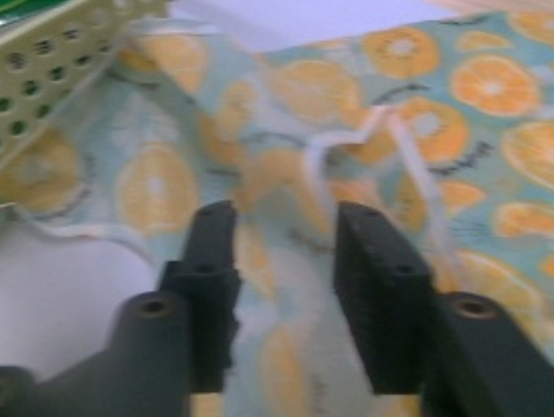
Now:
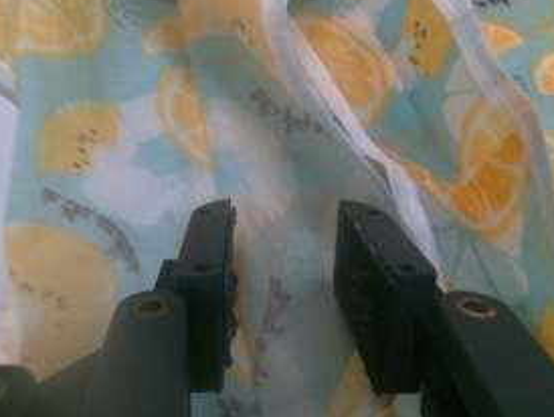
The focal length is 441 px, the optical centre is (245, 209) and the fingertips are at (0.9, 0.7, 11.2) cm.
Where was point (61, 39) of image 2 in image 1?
[174, 218]
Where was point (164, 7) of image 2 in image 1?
[232, 179]
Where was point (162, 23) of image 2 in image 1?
[230, 191]
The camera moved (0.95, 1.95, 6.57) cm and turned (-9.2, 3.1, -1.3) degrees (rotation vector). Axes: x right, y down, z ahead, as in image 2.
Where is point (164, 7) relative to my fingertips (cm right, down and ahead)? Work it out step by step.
Same point in image 1: (232, 179)
Lens distortion: small
Corrected for the turn = (232, 179) rotated by (9.2, -3.1, 1.3) degrees = (209, 106)
Parallax in y = 106 − 7 = 99 px
Pixels from centre = 106 − 209 = -103 px
Depth = (focal length × move down − pixels from centre × move ahead) ÷ parallax = (441 × 1.95 − (-103) × 6.57) ÷ 99 = (859.95 − (-676.71)) ÷ 99 = 1536.66 ÷ 99 = 15.5 cm
Right of the camera = (x − centre x) × depth ÷ focal length = (164 − 245) × 15.5 ÷ 441 = -2.8 cm
Down from the camera = (y − centre y) × depth ÷ focal length = (7 − 209) × 15.5 ÷ 441 = -7.1 cm
From the fingertips = (right, down, depth) − fingertips = (-2.8, -7.1, 15.5) − (0.9, 0.7, 11.2) = (-3.7, -7.8, 4.3) cm
Would closing now pinch that exact spot? no
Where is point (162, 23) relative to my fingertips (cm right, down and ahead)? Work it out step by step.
Same point in image 1: (230, 191)
Lens distortion: small
Corrected for the turn = (230, 191) rotated by (9.2, -3.1, 1.3) degrees = (207, 118)
Parallax in y = 118 − 23 = 95 px
Pixels from centre = 118 − 209 = -91 px
Depth = (focal length × move down − pixels from centre × move ahead) ÷ parallax = (441 × 1.95 − (-91) × 6.57) ÷ 95 = (859.95 − (-597.87)) ÷ 95 = 1457.82 ÷ 95 = 15.3 cm
Right of the camera = (x − centre x) × depth ÷ focal length = (162 − 245) × 15.3 ÷ 441 = -2.9 cm
Down from the camera = (y − centre y) × depth ÷ focal length = (23 − 209) × 15.3 ÷ 441 = -6.5 cm
From the fingertips = (right, down, depth) − fingertips = (-2.9, -6.5, 15.3) − (0.9, 0.7, 11.2) = (-3.8, -7.2, 4.1) cm
Would closing now pinch that exact spot? no
